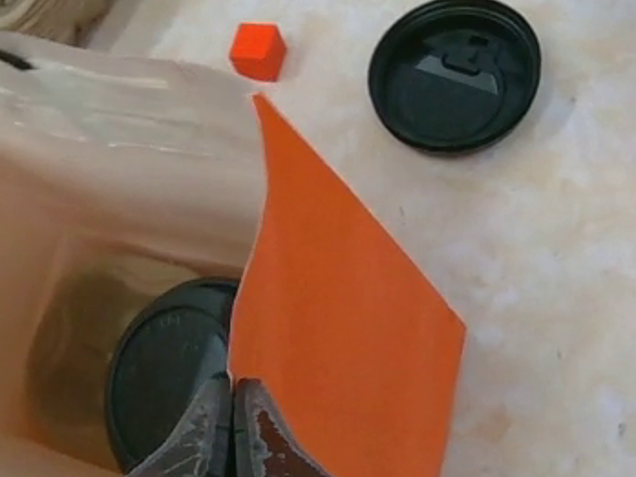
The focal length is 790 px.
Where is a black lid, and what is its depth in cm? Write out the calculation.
Location: (457, 53)
Edges: (370, 74), (540, 74)
Size in the image = 540 - 370 = 170 px
Actual size ~ 9.2 cm
Depth = focal length * actual size / size in the image = 790 * 9.2 / 170 = 42.8 cm
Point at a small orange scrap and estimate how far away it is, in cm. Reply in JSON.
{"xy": [258, 52], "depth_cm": 47.5}
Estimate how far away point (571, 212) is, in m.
0.412
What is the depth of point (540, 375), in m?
0.388
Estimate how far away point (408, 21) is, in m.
0.448
